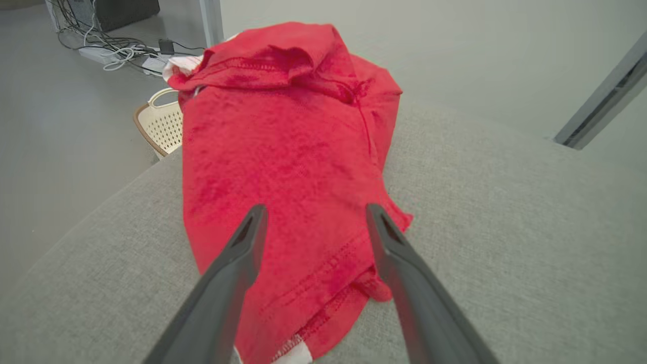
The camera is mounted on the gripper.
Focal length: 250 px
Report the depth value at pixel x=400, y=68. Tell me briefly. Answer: Measured from the camera, pixel x=400, y=68 is 0.648m away.
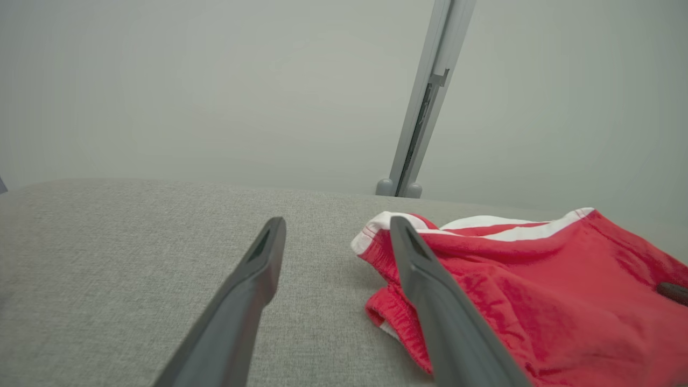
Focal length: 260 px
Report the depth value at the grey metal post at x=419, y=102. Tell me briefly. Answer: Measured from the camera, the grey metal post at x=419, y=102 is 0.591m away.
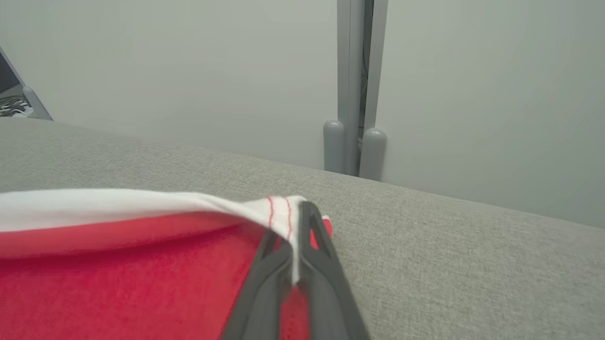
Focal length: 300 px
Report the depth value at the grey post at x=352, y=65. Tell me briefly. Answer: Measured from the camera, the grey post at x=352, y=65 is 0.474m away.
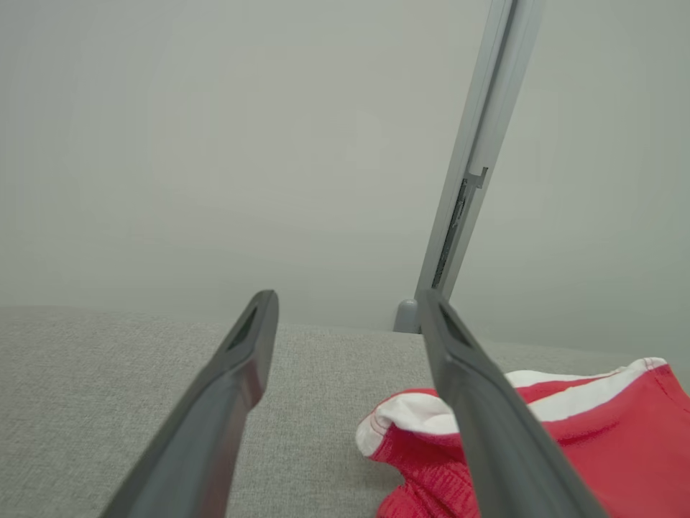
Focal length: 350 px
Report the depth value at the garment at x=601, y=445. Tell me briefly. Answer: Measured from the camera, the garment at x=601, y=445 is 0.225m away.
